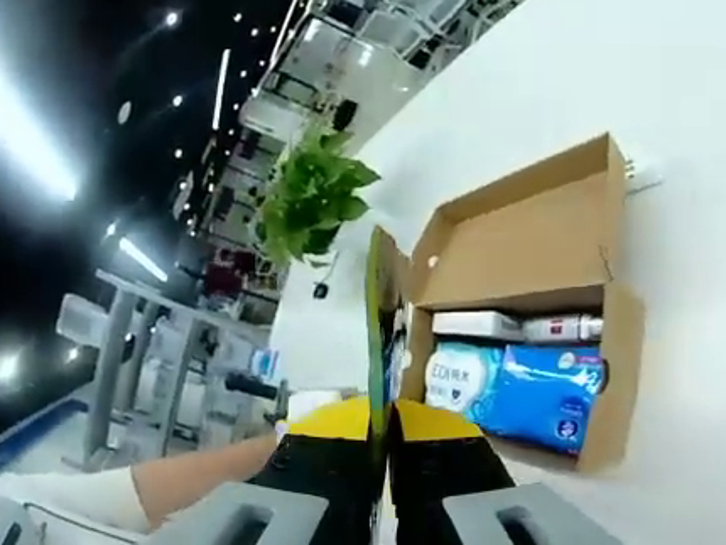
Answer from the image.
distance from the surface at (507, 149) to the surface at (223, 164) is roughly 19 feet
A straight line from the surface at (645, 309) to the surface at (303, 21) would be 22 feet long.
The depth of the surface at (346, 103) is 18 feet.
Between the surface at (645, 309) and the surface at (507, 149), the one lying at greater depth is the surface at (507, 149).
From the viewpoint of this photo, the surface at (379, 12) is 8 feet away.
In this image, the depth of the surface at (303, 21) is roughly 17 feet.
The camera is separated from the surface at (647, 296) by 1 foot.
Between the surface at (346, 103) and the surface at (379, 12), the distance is 11 feet.
